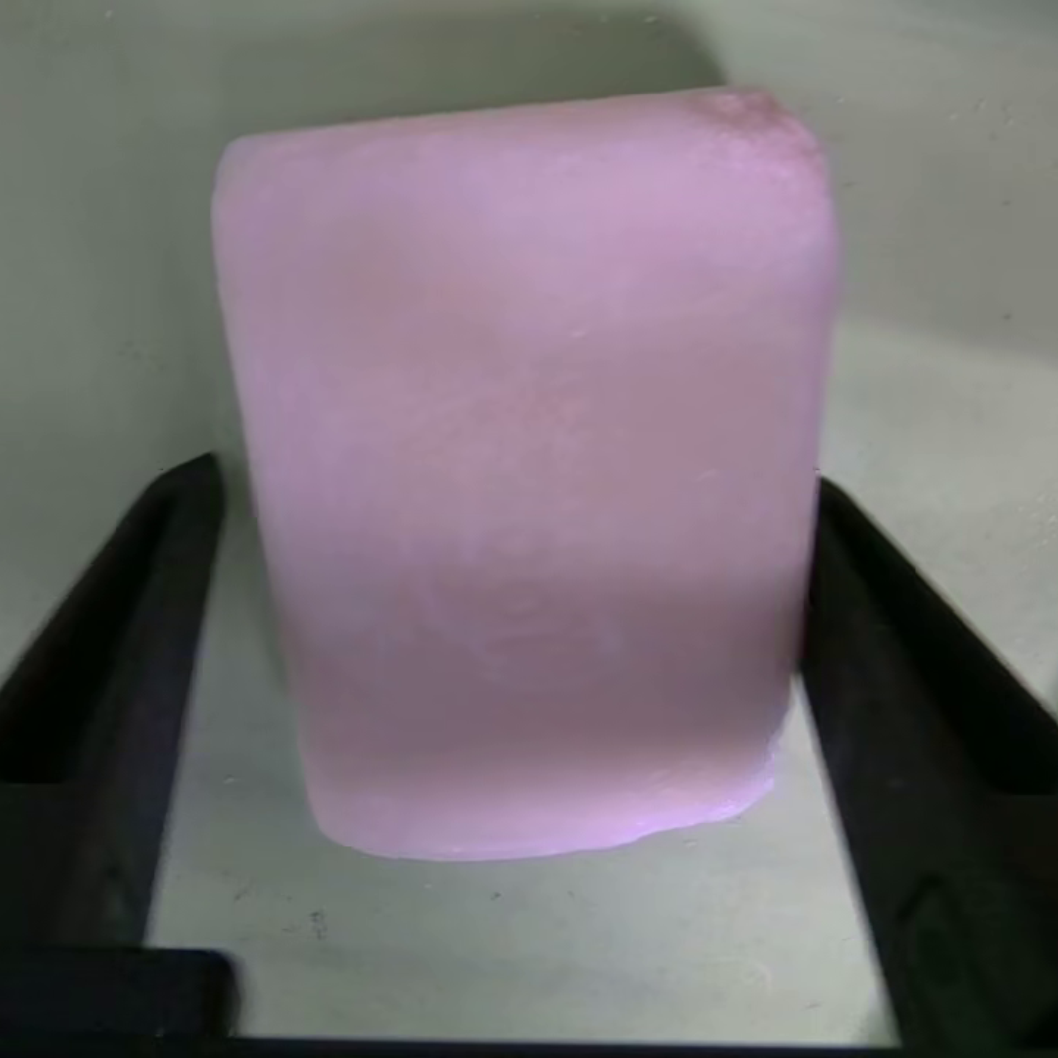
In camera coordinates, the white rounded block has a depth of 9.4 centimetres.
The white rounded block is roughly 5.7 centimetres across.
